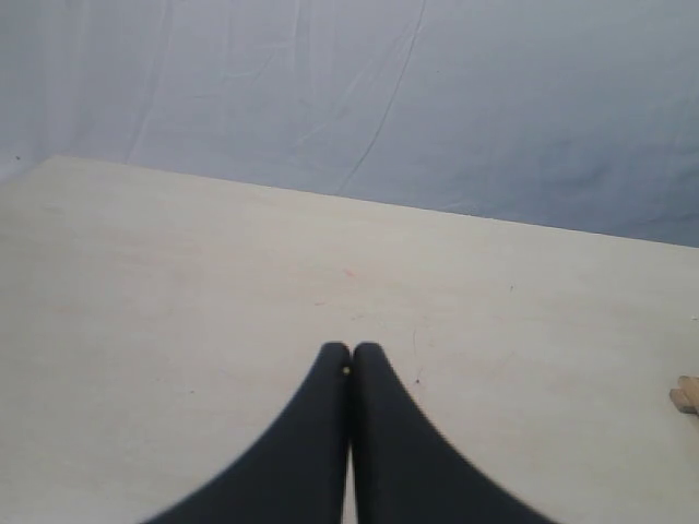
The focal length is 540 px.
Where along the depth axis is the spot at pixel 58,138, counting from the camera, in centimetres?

approx. 67.3 centimetres

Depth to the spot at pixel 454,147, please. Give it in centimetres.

approx. 69.2 centimetres

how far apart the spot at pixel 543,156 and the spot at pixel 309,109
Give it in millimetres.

approx. 308 millimetres

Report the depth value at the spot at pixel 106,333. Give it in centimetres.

approx. 41.2 centimetres

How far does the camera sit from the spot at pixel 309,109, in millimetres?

approx. 664 millimetres

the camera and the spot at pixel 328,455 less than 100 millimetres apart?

yep

